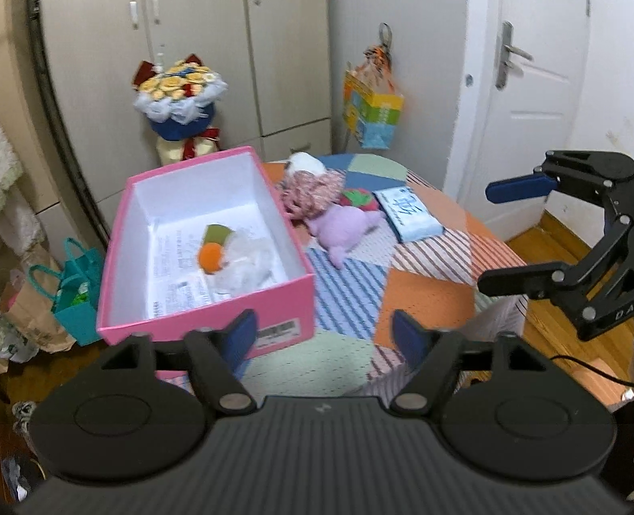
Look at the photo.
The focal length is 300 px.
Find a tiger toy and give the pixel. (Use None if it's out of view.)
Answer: None
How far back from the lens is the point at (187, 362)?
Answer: 8.4 cm
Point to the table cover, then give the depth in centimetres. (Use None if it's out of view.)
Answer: (422, 302), 35.5 cm
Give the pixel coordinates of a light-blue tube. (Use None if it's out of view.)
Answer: None
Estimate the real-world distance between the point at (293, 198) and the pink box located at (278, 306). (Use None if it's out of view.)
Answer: 19.9 cm
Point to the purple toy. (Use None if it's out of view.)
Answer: (342, 228)
